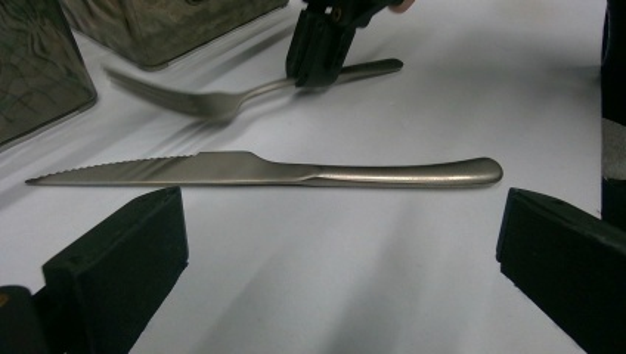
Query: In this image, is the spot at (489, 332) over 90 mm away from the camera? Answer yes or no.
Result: Yes.
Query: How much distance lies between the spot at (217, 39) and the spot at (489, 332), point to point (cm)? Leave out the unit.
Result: 23.7
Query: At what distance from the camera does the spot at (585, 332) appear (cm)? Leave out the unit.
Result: 6.1
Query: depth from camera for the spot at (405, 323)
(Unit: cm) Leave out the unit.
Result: 12.5
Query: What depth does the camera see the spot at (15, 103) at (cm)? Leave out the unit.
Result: 14.2
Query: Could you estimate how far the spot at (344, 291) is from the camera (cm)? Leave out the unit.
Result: 13.0
